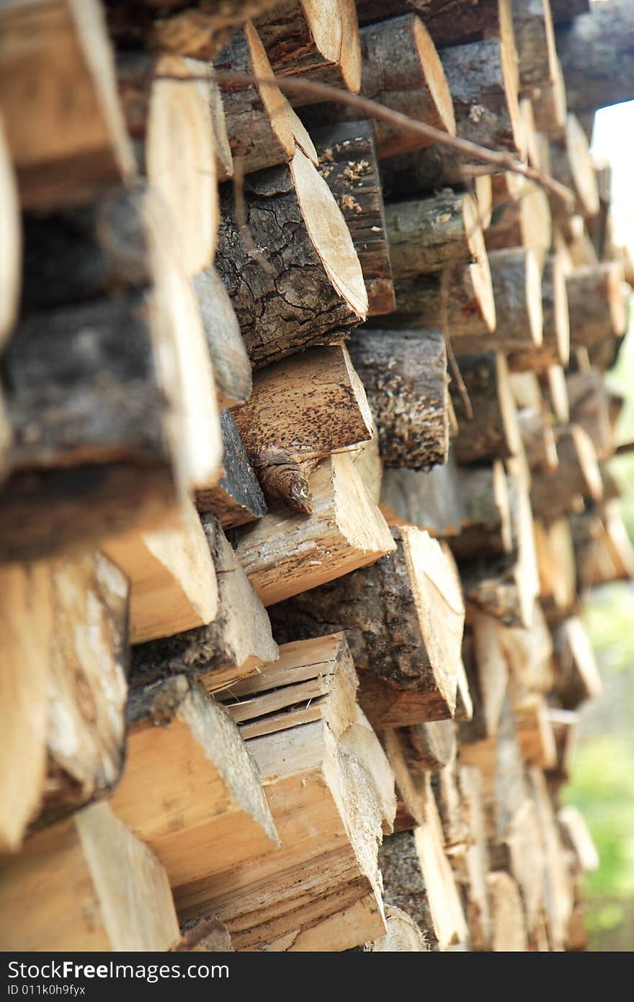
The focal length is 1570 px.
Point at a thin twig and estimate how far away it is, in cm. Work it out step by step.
Location: (385, 115)
Edges: (156, 73), (574, 197)
Apparent span = √((574 - 156)² + (197 - 73)²) = 436 px
Real span ≈ 26.8 cm
Depth = focal length · real span / apparent span = 1570 · 26.8 / 436 = 96.5 cm
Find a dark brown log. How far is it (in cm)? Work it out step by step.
Location: (295, 264)
Edges: (282, 166), (297, 351)
Apparent span = √((297 - 282)² + (351 - 166)²) = 186 px
Real span ≈ 13.5 cm
Depth = focal length · real span / apparent span = 1570 · 13.5 / 186 = 114.0 cm
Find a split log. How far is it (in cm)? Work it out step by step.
Location: (207, 796)
Edges: (162, 681), (212, 896)
Apparent span = √((212 - 162)² + (896 - 681)²) = 221 px
Real span ≈ 14.3 cm
Depth = focal length · real span / apparent span = 1570 · 14.3 / 221 = 101.6 cm
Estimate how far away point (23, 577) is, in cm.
83.5
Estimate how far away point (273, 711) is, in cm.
117.6
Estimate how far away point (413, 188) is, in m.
1.477
